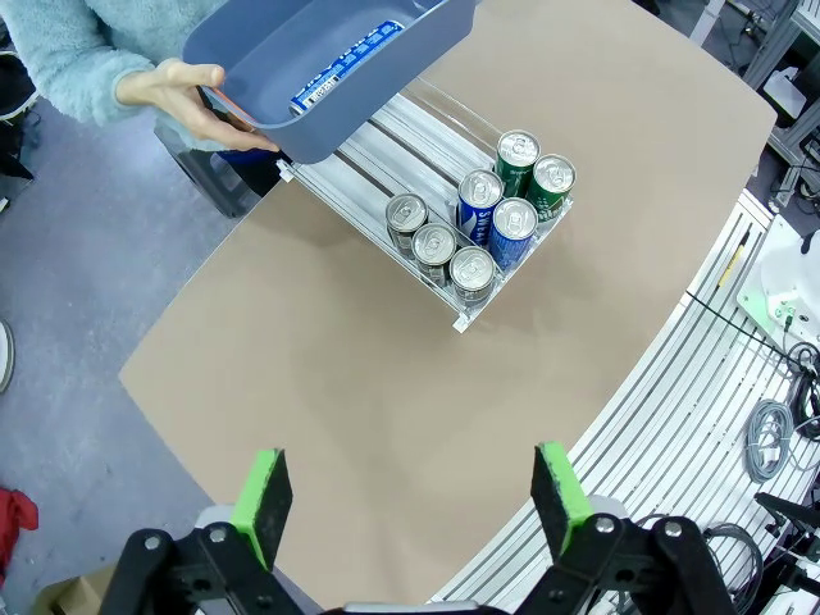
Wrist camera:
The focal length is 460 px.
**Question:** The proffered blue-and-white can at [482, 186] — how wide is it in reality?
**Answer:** 1.6 in

